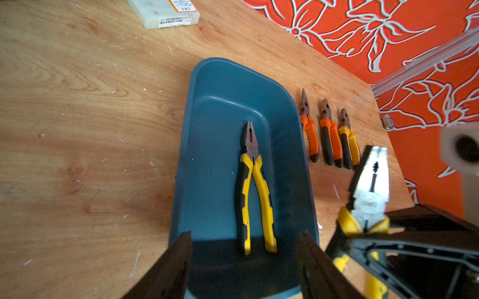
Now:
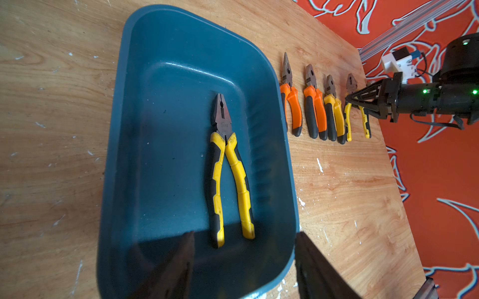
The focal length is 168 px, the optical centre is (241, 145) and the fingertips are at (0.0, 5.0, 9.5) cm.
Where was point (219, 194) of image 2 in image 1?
[247, 207]
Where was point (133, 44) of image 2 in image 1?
[194, 85]
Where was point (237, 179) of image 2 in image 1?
[262, 195]
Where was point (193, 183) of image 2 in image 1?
[226, 196]
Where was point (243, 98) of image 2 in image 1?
[268, 126]
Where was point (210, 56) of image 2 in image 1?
[243, 92]
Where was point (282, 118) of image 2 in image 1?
[302, 146]
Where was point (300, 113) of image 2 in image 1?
[317, 142]
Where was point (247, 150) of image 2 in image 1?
[270, 171]
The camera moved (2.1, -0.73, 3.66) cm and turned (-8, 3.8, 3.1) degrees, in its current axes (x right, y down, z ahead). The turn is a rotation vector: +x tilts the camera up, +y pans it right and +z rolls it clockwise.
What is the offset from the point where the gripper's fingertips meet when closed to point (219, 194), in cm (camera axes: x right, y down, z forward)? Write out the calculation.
Same point in image 1: (247, 207)
Lens distortion: small
With the camera's turn undone = (247, 207) rotated by (8, -3.8, -3.1) degrees = (238, 181)
Disparity in x = 238 − 219 = 19 px
Pixels from centre = 238 − 241 = -3 px
Depth = (focal length × move right − pixels from centre × move ahead) ÷ disparity = (168 × 2.1 − (-3) × 3.66) ÷ 19 = (352.8 − (-10.98)) ÷ 19 = 363.78 ÷ 19 = 19.1 cm
Right of the camera ≈ -2.6 cm
Down from the camera ≈ 5.3 cm
Offset = (right, down, depth) − fingertips = (-2.6, 5.3, 19.1) − (0.0, 5.0, 9.5) = (-2.6, 0.3, 9.6) cm
Between the fingers? no
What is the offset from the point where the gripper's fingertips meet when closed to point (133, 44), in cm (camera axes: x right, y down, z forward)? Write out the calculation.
Same point in image 1: (194, 85)
Lens distortion: small
With the camera's turn undone = (194, 85) rotated by (8, -3.8, -3.1) degrees = (174, 58)
Disparity in x = 174 − 133 = 41 px
Pixels from centre = 174 − 241 = -67 px
Depth = (focal length × move right − pixels from centre × move ahead) ÷ disparity = (168 × 2.1 − (-67) × 3.66) ÷ 41 = (352.8 − (-245.22)) ÷ 41 = 598.02 ÷ 41 = 14.6 cm
Right of the camera ≈ -9.4 cm
Down from the camera ≈ -8.2 cm
Offset = (right, down, depth) − fingertips = (-9.4, -8.2, 14.6) − (0.0, 5.0, 9.5) = (-9.4, -13.2, 5.1) cm
Between the fingers? no
